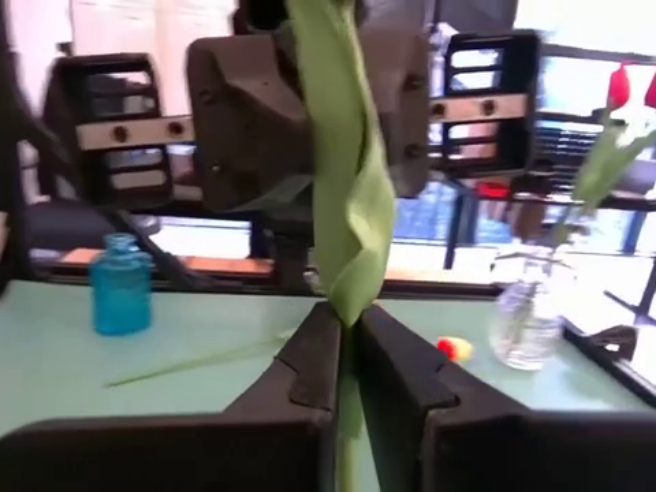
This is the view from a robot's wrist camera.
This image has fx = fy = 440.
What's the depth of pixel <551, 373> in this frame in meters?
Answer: Pixel <551, 373> sits about 0.501 m away.
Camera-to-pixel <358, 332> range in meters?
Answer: Estimated at 0.095 m.
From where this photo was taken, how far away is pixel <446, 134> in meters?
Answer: Looks like 0.179 m.
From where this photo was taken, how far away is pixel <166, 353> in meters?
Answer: Estimated at 0.457 m.
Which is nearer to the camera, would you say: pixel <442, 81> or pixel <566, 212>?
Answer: Pixel <442, 81> is in front.
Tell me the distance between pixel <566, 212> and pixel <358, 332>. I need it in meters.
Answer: Roughly 0.437 m.
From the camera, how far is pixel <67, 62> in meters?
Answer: 0.159 m.
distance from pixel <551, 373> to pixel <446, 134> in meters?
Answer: roughly 0.424 m
